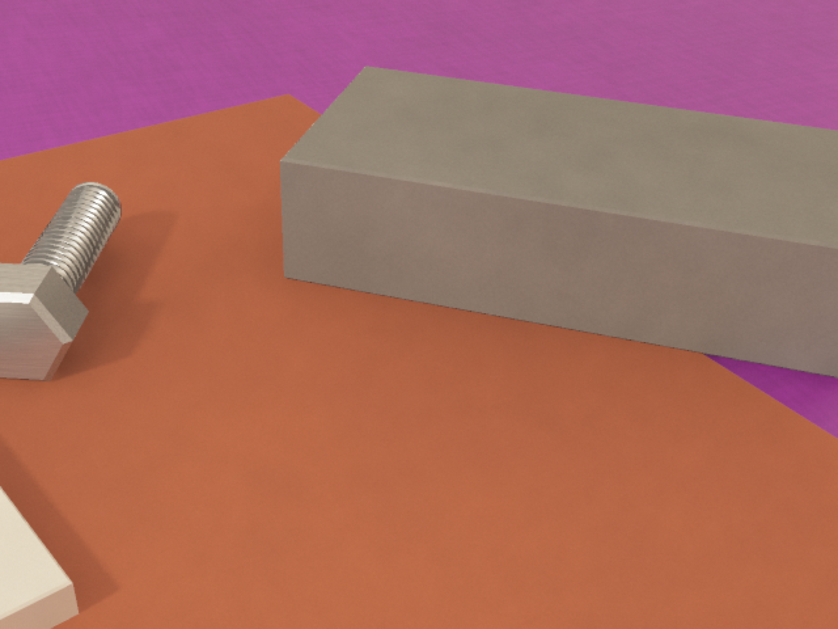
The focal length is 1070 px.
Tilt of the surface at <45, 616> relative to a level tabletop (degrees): 90
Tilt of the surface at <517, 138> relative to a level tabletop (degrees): 0
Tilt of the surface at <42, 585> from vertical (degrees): 89
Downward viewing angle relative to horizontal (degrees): 33
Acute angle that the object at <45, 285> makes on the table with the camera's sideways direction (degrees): 87
